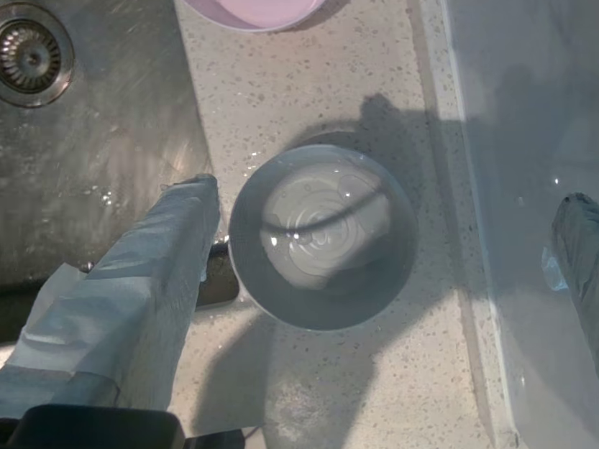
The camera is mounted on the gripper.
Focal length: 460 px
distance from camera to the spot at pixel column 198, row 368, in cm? Maybe 36.7cm.
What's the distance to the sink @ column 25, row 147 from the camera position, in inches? 23.4in or so.
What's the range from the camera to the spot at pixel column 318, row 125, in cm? It's roughly 32.7cm from the lens.
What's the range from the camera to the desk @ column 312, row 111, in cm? That's 32.6cm.
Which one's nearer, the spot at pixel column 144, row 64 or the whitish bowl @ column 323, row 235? The whitish bowl @ column 323, row 235, I think.
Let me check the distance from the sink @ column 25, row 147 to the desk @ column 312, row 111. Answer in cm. Close to 43.1cm.
